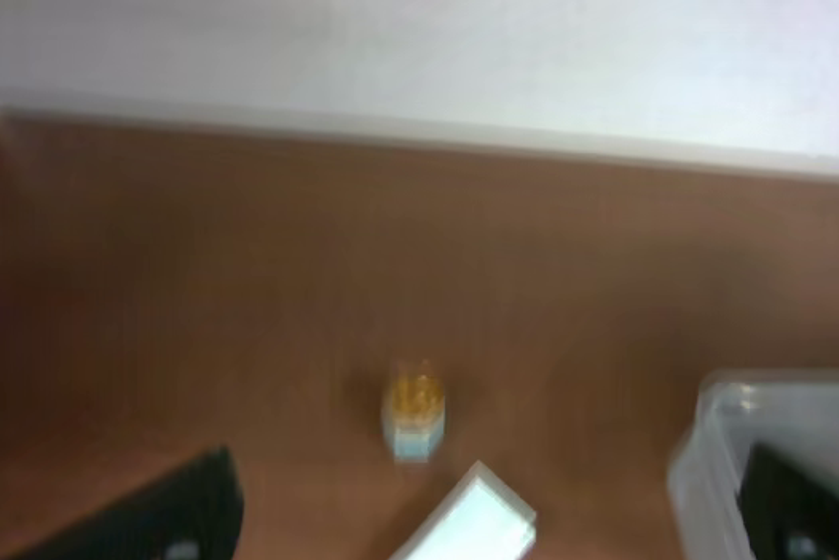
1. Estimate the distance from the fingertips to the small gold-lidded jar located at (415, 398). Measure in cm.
26.1cm
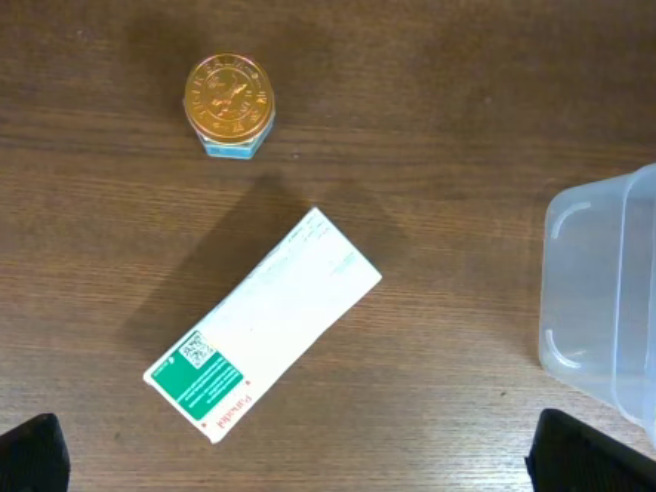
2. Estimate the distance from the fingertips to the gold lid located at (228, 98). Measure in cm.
16.5cm
